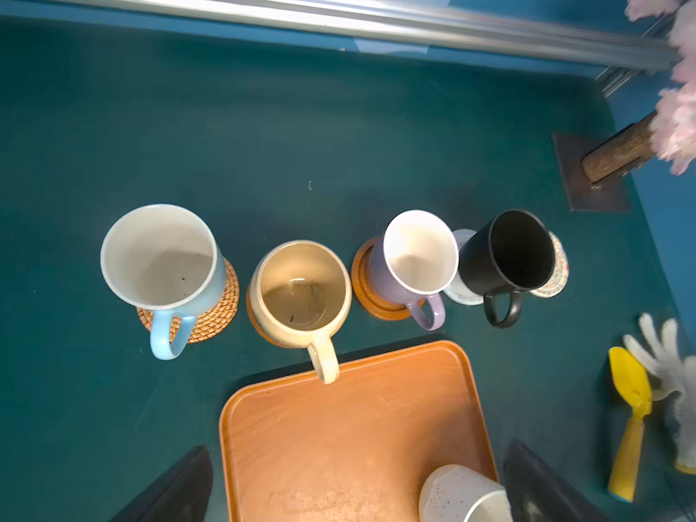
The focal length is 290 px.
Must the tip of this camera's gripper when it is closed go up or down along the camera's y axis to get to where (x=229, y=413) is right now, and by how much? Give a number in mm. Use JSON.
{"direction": "down", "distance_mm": 99}

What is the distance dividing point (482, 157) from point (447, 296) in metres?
0.23

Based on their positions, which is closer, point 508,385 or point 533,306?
point 508,385

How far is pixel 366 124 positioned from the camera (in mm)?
435

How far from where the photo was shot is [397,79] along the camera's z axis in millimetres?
466

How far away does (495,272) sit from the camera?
304 mm

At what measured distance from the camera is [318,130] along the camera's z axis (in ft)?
1.36

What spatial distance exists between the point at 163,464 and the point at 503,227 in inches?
17.50

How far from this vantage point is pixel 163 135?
0.37 meters

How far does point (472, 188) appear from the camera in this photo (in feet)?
1.47

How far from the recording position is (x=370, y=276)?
1.113ft

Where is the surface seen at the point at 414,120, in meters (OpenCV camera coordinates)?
(0.104, -0.202, 0.454)

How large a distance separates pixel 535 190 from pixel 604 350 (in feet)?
0.84

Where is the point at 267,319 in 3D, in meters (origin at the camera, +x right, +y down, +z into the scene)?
(-0.069, 0.048, 0.255)

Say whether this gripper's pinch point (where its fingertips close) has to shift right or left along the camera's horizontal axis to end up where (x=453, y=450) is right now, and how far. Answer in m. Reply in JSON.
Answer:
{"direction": "right", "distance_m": 0.128}

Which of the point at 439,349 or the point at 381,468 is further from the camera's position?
the point at 439,349

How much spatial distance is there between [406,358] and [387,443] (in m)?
0.09

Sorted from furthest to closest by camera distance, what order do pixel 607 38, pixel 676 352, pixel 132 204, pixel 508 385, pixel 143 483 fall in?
pixel 607 38 > pixel 676 352 > pixel 508 385 > pixel 132 204 > pixel 143 483

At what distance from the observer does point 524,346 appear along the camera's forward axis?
402mm

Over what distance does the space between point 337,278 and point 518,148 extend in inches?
15.95

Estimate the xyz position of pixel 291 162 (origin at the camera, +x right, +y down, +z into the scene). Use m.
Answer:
(-0.075, -0.122, 0.397)

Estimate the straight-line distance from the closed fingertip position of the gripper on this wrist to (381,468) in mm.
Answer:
292

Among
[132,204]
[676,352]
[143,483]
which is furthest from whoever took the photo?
[676,352]

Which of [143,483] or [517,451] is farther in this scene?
[143,483]

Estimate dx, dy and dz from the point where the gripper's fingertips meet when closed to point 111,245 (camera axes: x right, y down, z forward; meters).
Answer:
(-0.183, -0.065, 0.135)

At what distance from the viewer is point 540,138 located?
0.50m

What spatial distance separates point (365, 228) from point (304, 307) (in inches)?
5.13
